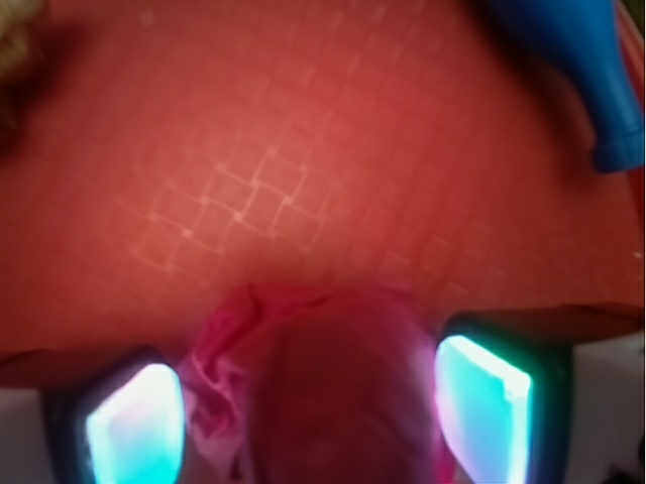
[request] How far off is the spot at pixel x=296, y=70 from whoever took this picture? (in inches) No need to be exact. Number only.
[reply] 3
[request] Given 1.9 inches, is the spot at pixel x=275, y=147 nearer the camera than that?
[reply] No
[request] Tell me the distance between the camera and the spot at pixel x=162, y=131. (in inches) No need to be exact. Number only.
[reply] 3
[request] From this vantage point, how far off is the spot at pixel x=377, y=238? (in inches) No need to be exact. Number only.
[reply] 3
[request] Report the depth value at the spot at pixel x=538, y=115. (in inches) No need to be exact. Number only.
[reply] 4
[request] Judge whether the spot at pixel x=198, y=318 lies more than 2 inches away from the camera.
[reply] Yes
